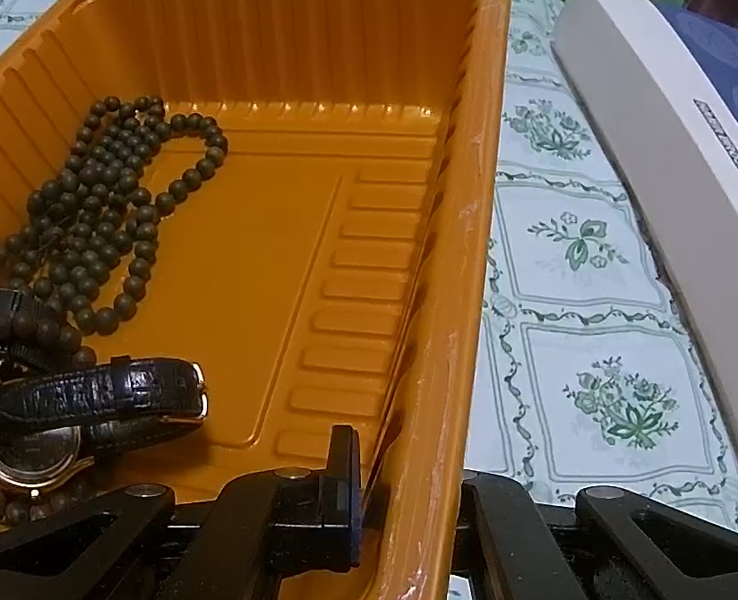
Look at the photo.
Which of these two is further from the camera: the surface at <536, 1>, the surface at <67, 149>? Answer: The surface at <536, 1>.
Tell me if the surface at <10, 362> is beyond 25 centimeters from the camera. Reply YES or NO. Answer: NO.
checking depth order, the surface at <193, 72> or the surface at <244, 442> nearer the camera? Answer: The surface at <244, 442>.
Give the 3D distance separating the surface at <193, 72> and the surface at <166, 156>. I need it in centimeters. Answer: 4.7 centimeters.
